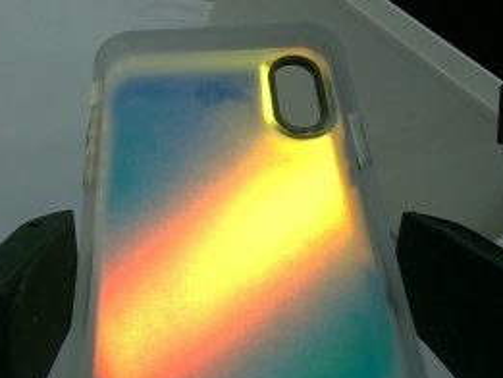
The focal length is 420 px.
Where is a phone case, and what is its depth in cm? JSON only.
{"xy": [247, 361], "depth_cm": 7.4}
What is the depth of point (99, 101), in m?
0.10
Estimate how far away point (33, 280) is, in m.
0.07
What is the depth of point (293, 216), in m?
0.09
